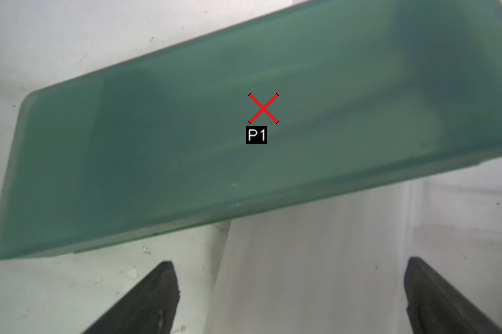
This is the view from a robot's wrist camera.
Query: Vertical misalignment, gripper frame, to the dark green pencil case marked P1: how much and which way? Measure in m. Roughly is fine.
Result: 0.05 meters up
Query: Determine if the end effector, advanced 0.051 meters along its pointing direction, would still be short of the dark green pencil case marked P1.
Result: no
